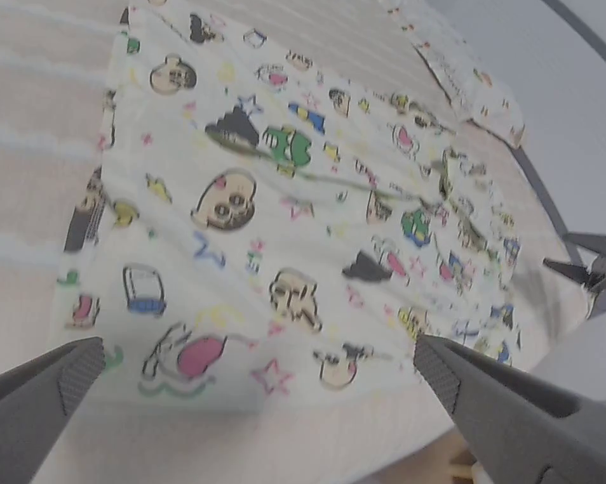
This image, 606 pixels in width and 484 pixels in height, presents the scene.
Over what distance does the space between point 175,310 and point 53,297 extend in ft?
0.218

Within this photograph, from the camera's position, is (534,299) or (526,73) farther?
(526,73)

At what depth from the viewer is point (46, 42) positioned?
187 mm

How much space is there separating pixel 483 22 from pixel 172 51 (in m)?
1.294

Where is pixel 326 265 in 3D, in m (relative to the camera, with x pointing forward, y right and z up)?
(0.263, 0.019, -0.019)

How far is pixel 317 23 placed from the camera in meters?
0.510

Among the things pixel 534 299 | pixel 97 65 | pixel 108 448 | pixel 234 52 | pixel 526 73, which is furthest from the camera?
pixel 526 73

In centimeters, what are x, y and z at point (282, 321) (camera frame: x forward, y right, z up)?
(21.9, -1.3, -5.3)

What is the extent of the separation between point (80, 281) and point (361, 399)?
19.8 centimetres

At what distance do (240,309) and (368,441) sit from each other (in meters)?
0.136

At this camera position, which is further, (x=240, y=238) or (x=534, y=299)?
(x=534, y=299)

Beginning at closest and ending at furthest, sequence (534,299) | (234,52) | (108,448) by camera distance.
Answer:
1. (108,448)
2. (234,52)
3. (534,299)

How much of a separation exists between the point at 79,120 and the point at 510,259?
54.3 centimetres

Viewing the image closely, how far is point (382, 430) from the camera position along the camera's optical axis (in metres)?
0.235

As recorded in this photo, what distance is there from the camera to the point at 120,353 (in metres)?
0.152

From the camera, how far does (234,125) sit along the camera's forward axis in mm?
258

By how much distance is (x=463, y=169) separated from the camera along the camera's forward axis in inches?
18.52

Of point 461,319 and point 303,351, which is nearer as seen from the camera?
point 303,351

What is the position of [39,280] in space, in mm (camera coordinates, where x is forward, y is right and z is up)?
(140, -135, -26)

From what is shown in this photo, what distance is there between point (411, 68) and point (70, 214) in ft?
2.538

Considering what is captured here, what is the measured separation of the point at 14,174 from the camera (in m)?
0.148

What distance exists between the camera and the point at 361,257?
29.1cm

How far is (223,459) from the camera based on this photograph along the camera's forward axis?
163mm
